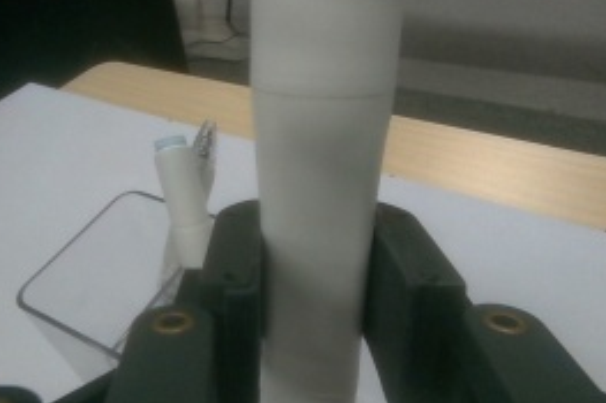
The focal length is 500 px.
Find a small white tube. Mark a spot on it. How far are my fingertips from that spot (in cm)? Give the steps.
Where the fingertips would meet: at (305, 246), depth ≈ 11.2 cm
Small white tube: at (190, 224), depth ≈ 16.3 cm
Forward = object depth - fingertip depth = 16.3 - 11.2 = 5.1 cm
Right of the fingertips ≈ -3.3 cm
Down from the fingertips ≈ -0.3 cm
Total distance = √(forward² + right² + down²) = √(5.1² + (-3.3)² + (-0.3)²) = 6.1 cm
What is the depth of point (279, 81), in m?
0.075
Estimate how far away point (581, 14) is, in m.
1.868
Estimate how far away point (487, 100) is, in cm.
155.0
